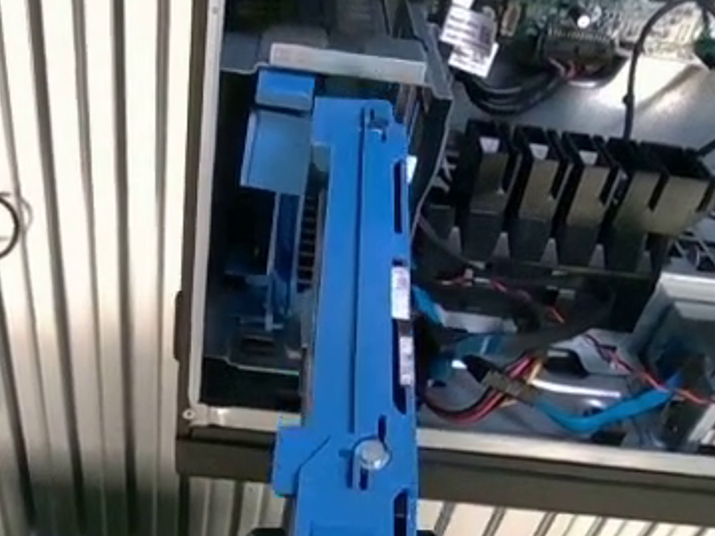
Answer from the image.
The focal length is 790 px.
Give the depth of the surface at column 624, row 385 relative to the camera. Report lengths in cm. 35.5 cm.
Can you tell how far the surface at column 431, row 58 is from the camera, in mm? 265 mm.
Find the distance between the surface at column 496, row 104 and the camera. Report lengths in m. 0.376 m.
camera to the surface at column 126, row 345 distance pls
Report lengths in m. 0.492 m.
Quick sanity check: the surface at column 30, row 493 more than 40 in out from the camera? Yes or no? No.
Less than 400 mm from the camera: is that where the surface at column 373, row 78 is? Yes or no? Yes.
